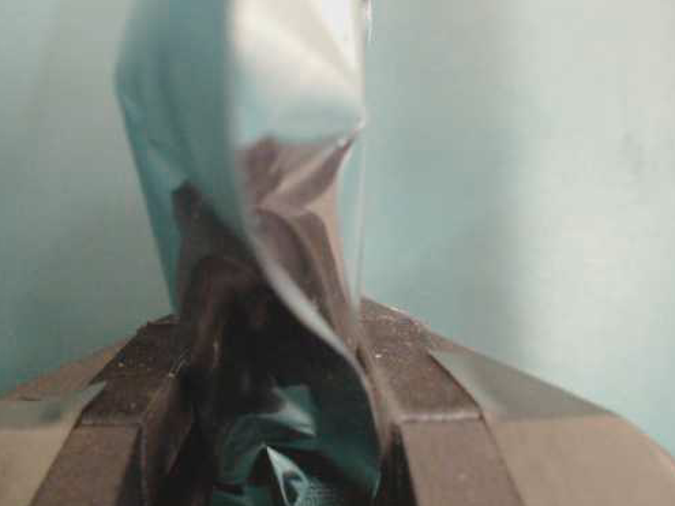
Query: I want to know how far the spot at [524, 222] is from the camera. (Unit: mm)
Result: roughly 174 mm
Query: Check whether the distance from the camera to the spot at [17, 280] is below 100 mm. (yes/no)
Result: no
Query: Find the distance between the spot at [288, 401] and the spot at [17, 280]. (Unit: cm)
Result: roughly 6.7 cm
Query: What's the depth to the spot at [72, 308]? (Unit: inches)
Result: roughly 6.0 in
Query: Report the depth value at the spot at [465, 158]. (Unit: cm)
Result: roughly 18.0 cm
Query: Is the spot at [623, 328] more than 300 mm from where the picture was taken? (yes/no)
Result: no
